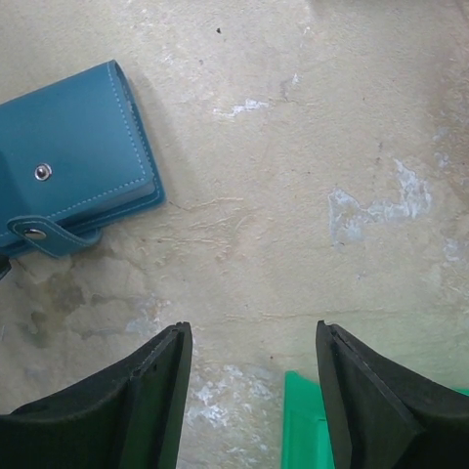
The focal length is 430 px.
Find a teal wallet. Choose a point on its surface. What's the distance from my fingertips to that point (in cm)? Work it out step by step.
Where the fingertips would meet: pixel (252, 344), depth ≈ 14.6 cm
Teal wallet: pixel (49, 171), depth ≈ 21.3 cm
Ahead = object depth - fingertip depth = 21.3 - 14.6 = 6.7 cm
Right of the fingertips ≈ -10.4 cm
Down from the fingertips ≈ -7.0 cm
Total distance = √(ahead² + right² + down²) = √(6.7² + (-10.4)² + (-7.0)²) = 14.2 cm
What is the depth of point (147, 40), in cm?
23.6
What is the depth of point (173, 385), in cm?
11.2
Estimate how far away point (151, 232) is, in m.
0.24
